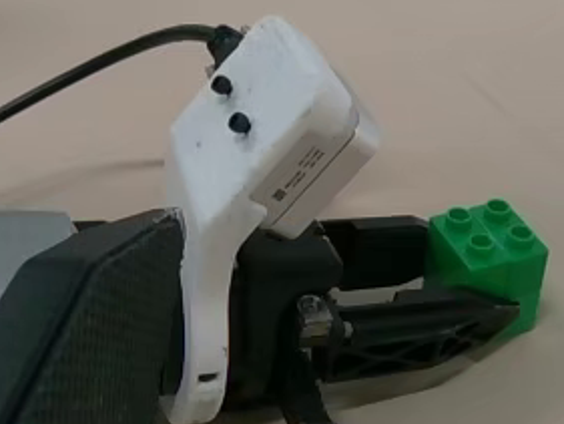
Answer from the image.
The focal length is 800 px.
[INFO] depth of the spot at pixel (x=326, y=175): 20 centimetres
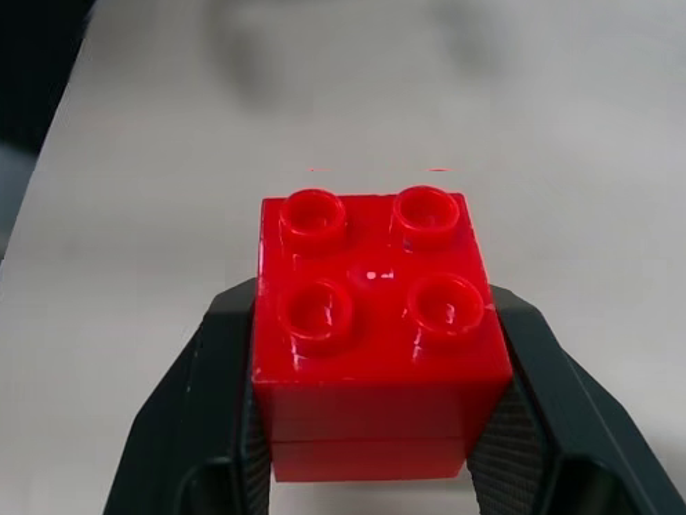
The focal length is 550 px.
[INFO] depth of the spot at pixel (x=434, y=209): 8 centimetres
